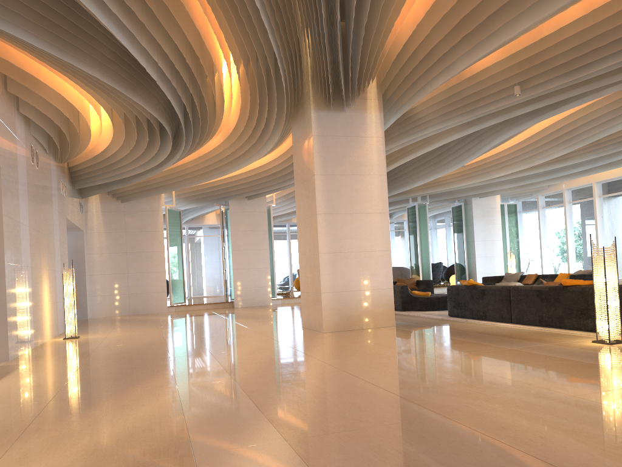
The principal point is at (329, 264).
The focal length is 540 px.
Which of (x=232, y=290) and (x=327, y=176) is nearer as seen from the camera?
(x=327, y=176)

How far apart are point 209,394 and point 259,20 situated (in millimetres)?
4122

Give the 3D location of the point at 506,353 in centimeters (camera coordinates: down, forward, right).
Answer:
(91, 553, 181)

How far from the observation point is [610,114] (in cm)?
1061

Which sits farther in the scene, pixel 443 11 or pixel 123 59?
pixel 123 59

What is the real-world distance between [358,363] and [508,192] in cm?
1583

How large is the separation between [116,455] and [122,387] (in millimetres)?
2100

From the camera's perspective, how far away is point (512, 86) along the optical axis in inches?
332

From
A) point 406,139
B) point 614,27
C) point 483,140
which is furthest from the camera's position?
point 483,140

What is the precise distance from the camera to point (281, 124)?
9.52 meters

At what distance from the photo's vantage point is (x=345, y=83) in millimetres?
8741

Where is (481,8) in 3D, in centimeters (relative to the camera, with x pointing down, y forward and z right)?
(-289, 607, 172)

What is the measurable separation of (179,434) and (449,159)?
12.0 metres

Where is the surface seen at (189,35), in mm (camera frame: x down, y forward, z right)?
(-2787, 6560, -1703)

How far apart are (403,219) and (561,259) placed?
9275mm

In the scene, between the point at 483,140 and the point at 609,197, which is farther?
the point at 609,197

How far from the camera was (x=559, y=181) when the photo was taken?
17627 millimetres

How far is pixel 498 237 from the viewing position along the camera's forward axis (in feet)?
68.4

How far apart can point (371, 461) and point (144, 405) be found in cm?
219

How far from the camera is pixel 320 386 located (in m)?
4.41

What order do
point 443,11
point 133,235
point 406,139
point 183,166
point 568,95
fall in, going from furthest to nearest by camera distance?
point 133,235
point 183,166
point 406,139
point 568,95
point 443,11

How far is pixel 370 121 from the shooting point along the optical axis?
8858 millimetres

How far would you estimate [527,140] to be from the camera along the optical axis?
43.6 ft
